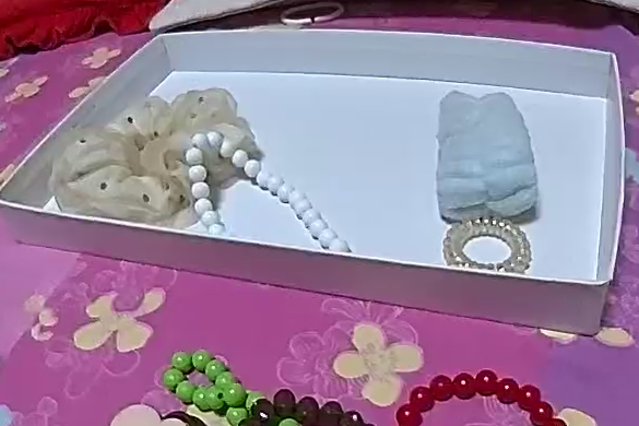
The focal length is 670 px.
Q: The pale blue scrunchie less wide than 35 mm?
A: no
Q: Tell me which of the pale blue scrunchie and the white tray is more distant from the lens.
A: the white tray
